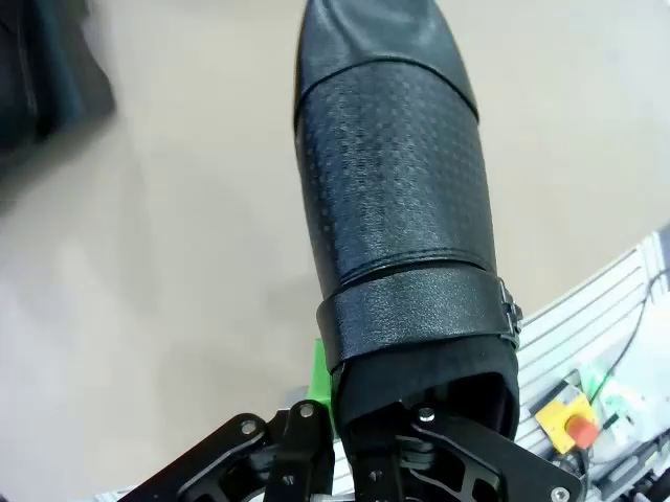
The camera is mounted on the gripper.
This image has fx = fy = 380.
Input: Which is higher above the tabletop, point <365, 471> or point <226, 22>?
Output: point <365, 471>
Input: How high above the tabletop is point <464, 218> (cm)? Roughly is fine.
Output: 18
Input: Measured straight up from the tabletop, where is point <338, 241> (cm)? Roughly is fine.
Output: 18
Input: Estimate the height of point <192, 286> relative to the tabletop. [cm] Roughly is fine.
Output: 0
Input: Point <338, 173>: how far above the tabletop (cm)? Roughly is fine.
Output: 18
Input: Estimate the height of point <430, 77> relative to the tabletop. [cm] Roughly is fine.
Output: 17
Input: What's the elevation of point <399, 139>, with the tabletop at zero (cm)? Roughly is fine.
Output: 18
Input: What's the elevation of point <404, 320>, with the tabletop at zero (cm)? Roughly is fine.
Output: 20
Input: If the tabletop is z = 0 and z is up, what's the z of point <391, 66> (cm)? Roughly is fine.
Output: 17
